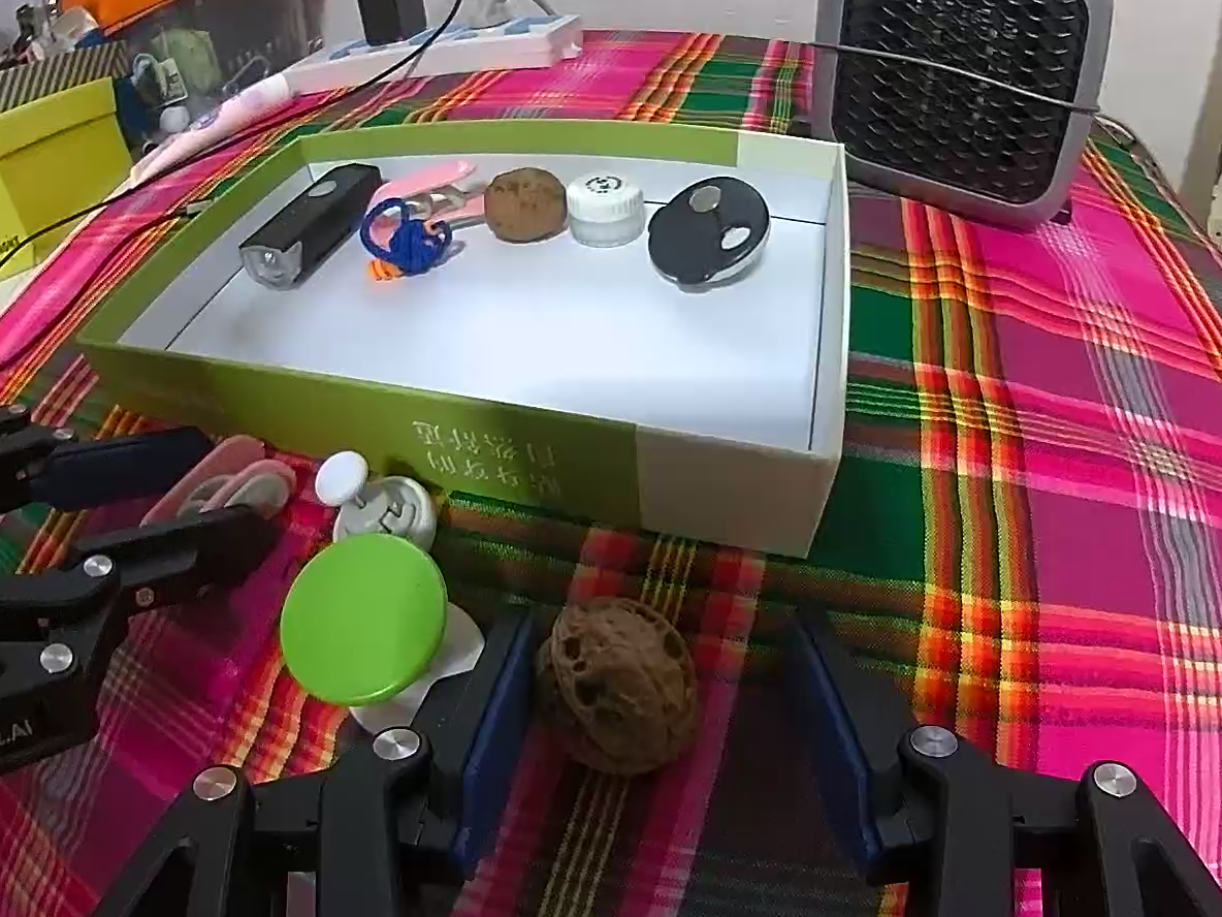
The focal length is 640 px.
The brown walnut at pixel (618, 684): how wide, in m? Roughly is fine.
0.03 m
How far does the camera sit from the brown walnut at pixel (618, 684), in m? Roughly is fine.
0.10 m
